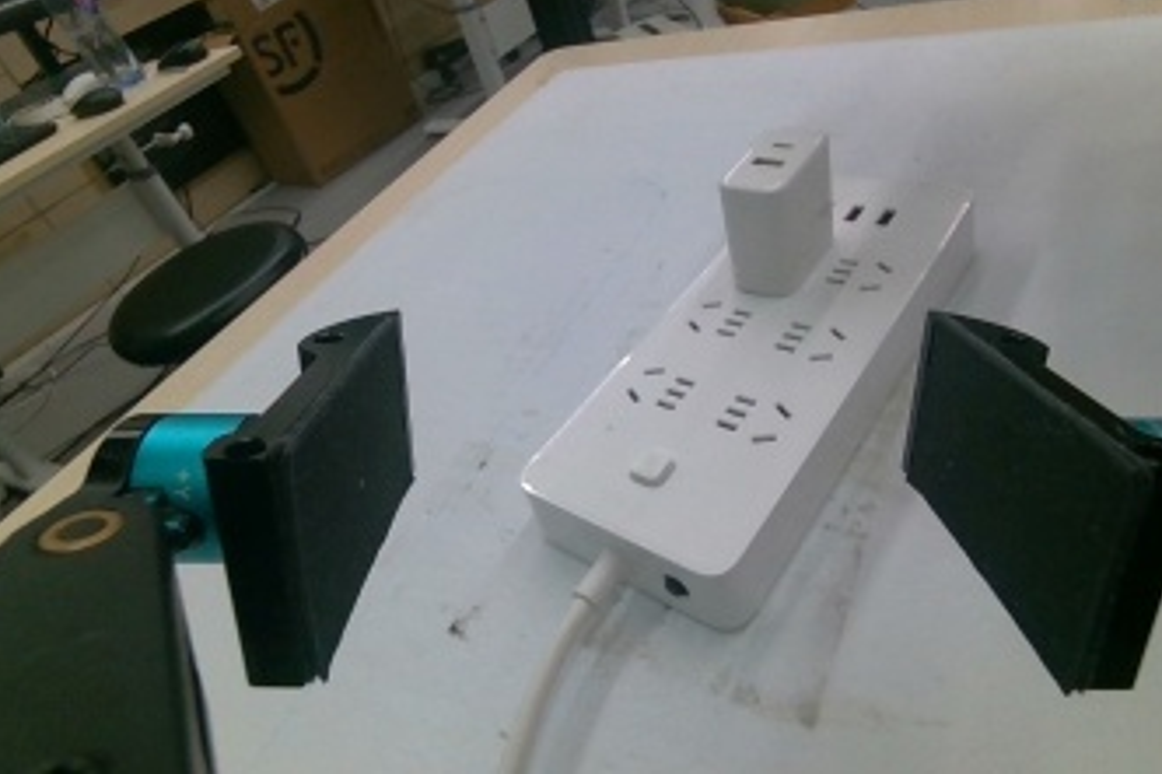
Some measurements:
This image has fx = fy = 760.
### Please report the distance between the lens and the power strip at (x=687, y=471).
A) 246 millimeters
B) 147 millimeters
A)

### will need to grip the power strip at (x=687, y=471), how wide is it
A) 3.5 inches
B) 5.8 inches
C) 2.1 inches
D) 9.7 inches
A)

